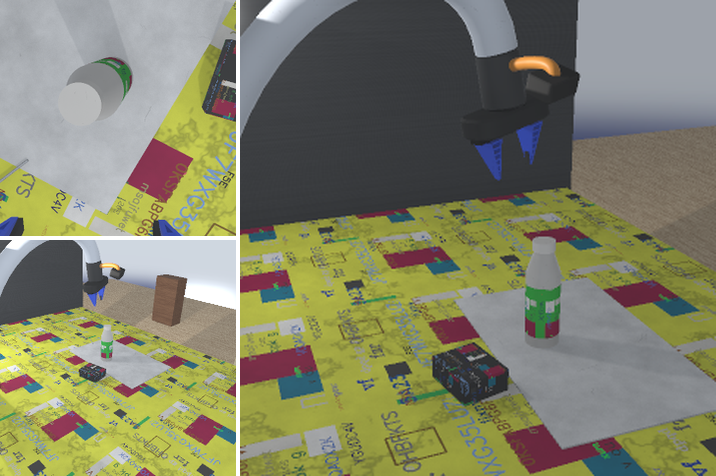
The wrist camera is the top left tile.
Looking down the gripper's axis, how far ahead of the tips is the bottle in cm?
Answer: 9.7
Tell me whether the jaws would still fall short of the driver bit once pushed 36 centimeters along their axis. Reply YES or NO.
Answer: NO
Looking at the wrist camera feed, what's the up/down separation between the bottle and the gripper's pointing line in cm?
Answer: up by 2.7
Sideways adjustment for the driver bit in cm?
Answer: left by 12.6
